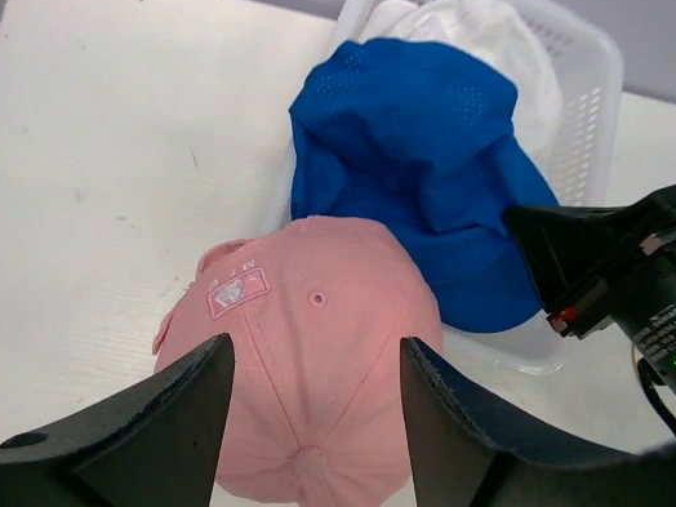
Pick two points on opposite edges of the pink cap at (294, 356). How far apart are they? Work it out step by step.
Real size ≈ 14.9 cm
Edges: (258, 501), (329, 218)
Size in pixels = √((329 - 258)² + (501 - 218)²) = 292 px
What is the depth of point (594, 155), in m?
0.456
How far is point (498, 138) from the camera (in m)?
0.337
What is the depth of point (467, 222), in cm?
35.7
